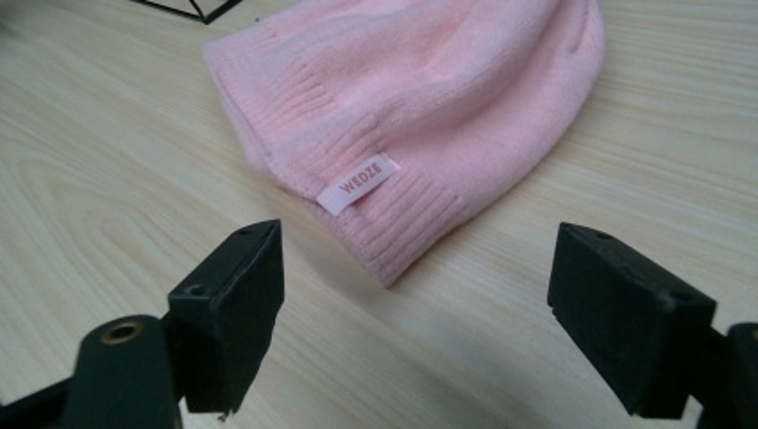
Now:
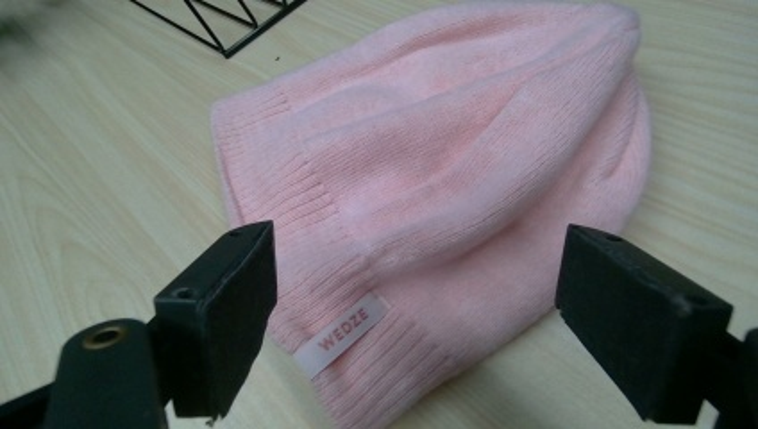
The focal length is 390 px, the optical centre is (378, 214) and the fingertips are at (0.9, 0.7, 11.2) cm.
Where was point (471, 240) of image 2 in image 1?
[465, 99]
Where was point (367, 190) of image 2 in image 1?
[363, 87]
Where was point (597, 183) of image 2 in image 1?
[565, 56]
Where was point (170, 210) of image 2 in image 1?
[166, 145]
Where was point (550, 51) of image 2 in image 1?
out of view
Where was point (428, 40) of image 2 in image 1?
out of view
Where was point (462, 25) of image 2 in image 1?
out of view
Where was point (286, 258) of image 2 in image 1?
[297, 138]
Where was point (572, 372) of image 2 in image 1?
[567, 209]
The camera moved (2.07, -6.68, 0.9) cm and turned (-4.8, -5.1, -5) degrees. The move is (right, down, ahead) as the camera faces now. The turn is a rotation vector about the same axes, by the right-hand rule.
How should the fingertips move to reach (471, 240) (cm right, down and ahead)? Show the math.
In image 1: (465, 99)
Lens distortion: small
Without the rotation = (465, 99) rotated by (4.8, 5.1, 5) degrees = (517, 69)
Shift in y = 69 - 240 = -171 px
Pixels from centre = 69 - 214 = -145 px
Depth = (focal length · move down - pixels from centre · move ahead) / shift = (390 · (-6.68) - (-145) · 0.9) / (-171) = (-2605.2 - (-130.5)) / (-171) = -2474.7 / (-171) = 14.5 cm
Right of the camera = (x - centre x) · depth / focal length = (471 - 378) · 14.5 / 390 = 3.5 cm
Down from the camera = (y - centre y) · depth / focal length = (240 - 214) · 14.5 / 390 = 1.0 cm
From the fingertips = (right, down, depth) - fingertips = (3.5, 1.0, 14.5) - (0.9, 0.7, 11.2) = (2.6, 0.3, 3.3) cm
Between the fingers? no
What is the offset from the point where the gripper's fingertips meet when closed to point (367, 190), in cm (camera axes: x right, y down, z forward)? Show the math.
In image 1: (363, 87)
Lens distortion: small
Without the rotation = (363, 87) rotated by (4.8, 5.1, 5) degrees = (411, 50)
Shift in y = 50 - 190 = -140 px
Pixels from centre = 50 - 214 = -164 px
Depth = (focal length · move down - pixels from centre · move ahead) / shift = (390 · (-6.68) - (-164) · 0.9) / (-140) = (-2605.2 - (-147.6)) / (-140) = -2457.6 / (-140) = 17.6 cm
Right of the camera = (x - centre x) · depth / focal length = (367 - 378) · 17.6 / 390 = -0.5 cm
Down from the camera = (y - centre y) · depth / focal length = (190 - 214) · 17.6 / 390 = -1.1 cm
From the fingertips = (right, down, depth) - fingertips = (-0.5, -1.1, 17.6) - (0.9, 0.7, 11.2) = (-1.4, -1.8, 6.4) cm
Between the fingers? no
